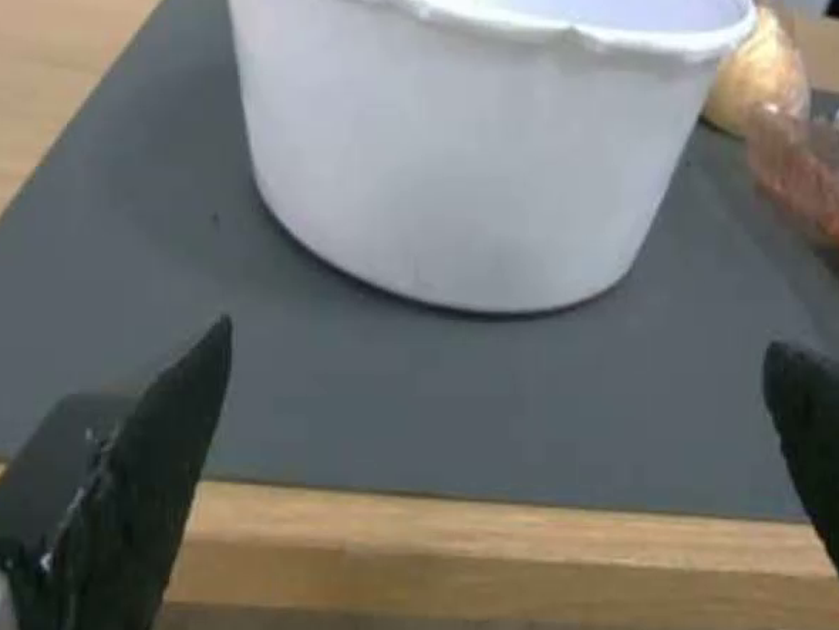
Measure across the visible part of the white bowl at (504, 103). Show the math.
Real size: about 17.5 cm
Edge pixels: (233, 26), (680, 154)
Size in the image = sqrt((680 - 233)^2 + (154 - 26)^2) = 465 px
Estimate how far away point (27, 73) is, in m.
0.368
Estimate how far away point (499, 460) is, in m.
0.228
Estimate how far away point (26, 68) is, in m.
0.373
